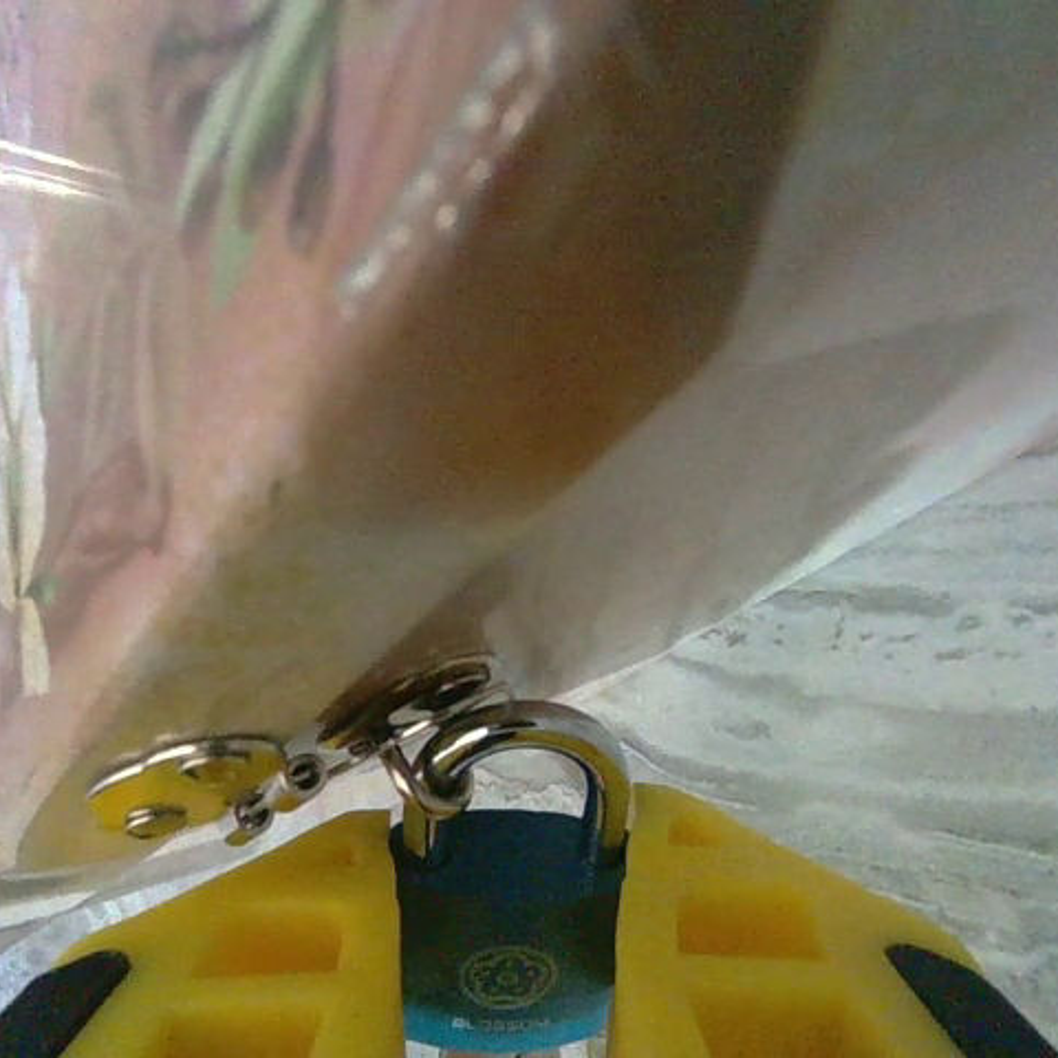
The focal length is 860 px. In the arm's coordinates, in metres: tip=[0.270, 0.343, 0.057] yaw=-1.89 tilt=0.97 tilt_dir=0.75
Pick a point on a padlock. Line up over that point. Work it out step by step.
Padlock: at (503, 953)
Going straight down, the gripper lands at: (504, 855)
Error right in the image ≈ 0.008 m
Error up in the image ≈ -0.006 m
Image right, in the arm's axes = (cos(yaw), sin(yaw)) = (cos(-1.89), sin(-1.89)) = (-0.314, -0.949)
Image up, in the arm's axes = (-sin(yaw), cos(yaw)) = (0.949, -0.314)
Move = error right * image right + error up * image up = 0.008 * (-0.314, -0.949) + (-0.006) * (0.949, -0.314) = (-0.008, -0.006) m
Target = tip + move = (0.270, 0.343) + (-0.008, -0.006) = (0.262, 0.337) m
Length of the move = sqrt((-0.008)^2 + (-0.006)^2) = 0.010 m
Already lined up (within 0.02 m)? 0.010 < 0.02, so yes
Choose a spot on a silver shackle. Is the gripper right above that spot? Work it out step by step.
Silver shackle: at (525, 737)
Going straight down, the gripper lands at: (504, 855)
Error right in the image ≈ 0.012 m
Error up in the image ≈ 0.017 m
Image right, in the arm's axes = (cos(yaw), sin(yaw)) = (cos(-1.89), sin(-1.89)) = (-0.314, -0.949)
Image up, in the arm's axes = (-sin(yaw), cos(yaw)) = (0.949, -0.314)
Move = error right * image right + error up * image up = 0.012 * (-0.314, -0.949) + 0.017 * (0.949, -0.314) = (0.012, -0.017) m
Target = tip + move = (0.270, 0.343) + (0.012, -0.017) = (0.282, 0.326) m
Length of the move = sqrt(0.012^2 + (-0.017)^2) = 0.021 m
Lined up (within 0.02 m)? 0.021 >= 0.02, so no
